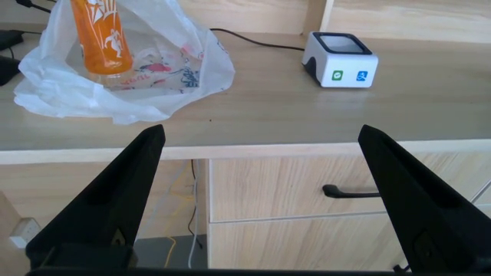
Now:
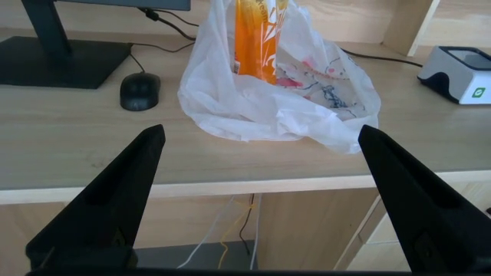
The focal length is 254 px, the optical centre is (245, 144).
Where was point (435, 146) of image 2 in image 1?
[255, 123]
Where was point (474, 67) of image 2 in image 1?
[333, 50]
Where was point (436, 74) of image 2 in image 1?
[310, 59]
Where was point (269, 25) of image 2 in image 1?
[91, 6]
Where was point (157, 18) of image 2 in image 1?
[31, 4]
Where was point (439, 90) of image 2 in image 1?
[312, 74]
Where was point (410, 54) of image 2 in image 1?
hidden
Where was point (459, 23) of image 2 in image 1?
[377, 14]
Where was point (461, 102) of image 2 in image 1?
[323, 85]
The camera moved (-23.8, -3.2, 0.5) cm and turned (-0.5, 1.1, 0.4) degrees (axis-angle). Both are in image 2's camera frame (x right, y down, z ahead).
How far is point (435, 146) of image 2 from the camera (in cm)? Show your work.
In image 1: (255, 123)
Lens distortion: small
With the camera's turn undone = (255, 123) rotated by (0.5, -1.1, -0.4) degrees = (250, 121)
Disparity in x = 250 − 435 = -185 px
Pixels from centre = 250 − 245 = 5 px
Depth = (focal length × move right − pixels from centre × move ahead) / disparity = (254 × (-23.8) − 5 × 0.5) / (-185) = (-6045.2 − 2.5) / (-185) = -6047.7 / (-185) = 32.7 cm
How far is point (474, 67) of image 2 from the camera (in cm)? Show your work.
In image 1: (333, 50)
Lens distortion: small
With the camera's turn undone = (333, 50) rotated by (0.5, -1.1, -0.4) degrees = (327, 47)
Disparity in x = 327 − 474 = -147 px
Pixels from centre = 327 − 245 = 82 px
Depth = (focal length × move right − pixels from centre × move ahead) / disparity = (254 × (-23.8) − 82 × 0.5) / (-147) = (-6045.2 − 41) / (-147) = -6086.2 / (-147) = 41.4 cm
